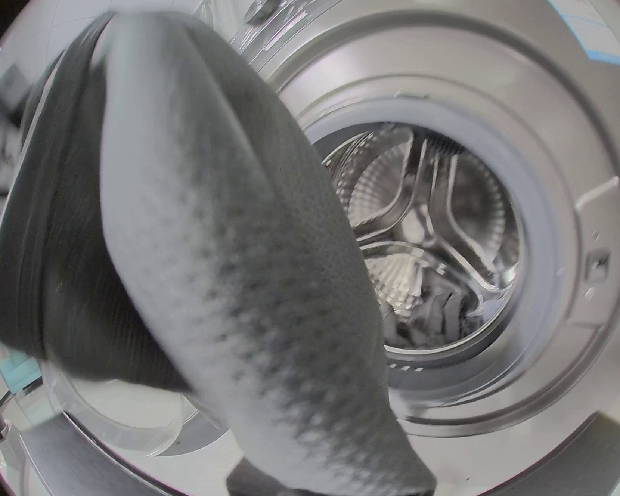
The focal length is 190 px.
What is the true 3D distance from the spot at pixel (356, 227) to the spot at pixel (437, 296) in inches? 10.4
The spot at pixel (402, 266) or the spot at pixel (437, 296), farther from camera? spot at pixel (402, 266)
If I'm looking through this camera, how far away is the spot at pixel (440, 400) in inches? 5.7
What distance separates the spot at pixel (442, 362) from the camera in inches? 7.5
